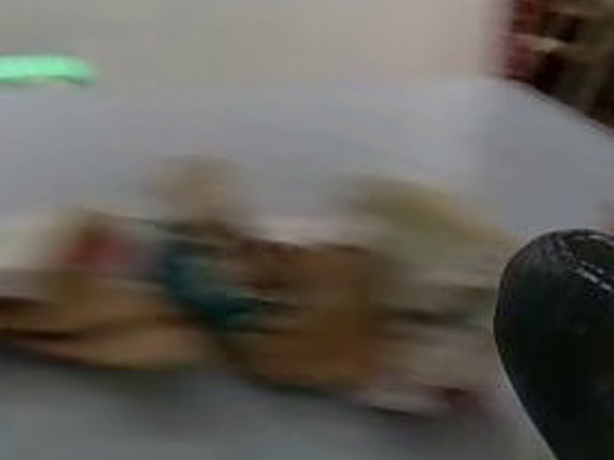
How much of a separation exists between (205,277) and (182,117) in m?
0.469

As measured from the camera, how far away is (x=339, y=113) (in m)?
0.927

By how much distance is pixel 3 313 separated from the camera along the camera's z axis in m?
0.409

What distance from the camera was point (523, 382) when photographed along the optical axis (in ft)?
0.338

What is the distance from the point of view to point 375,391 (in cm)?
40.1

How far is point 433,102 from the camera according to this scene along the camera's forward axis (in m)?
0.977

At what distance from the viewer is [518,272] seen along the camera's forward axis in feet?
0.343

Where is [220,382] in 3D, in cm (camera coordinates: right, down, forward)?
(-3.9, 6.7, 40.6)

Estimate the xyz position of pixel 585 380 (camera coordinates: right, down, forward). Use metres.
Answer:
(0.026, 0.014, 0.091)

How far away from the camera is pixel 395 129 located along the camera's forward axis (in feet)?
2.904

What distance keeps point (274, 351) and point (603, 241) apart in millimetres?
313

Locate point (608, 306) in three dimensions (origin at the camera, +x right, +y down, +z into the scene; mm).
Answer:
(27, 7, 89)

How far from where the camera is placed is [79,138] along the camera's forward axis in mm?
819

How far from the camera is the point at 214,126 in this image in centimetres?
87.0
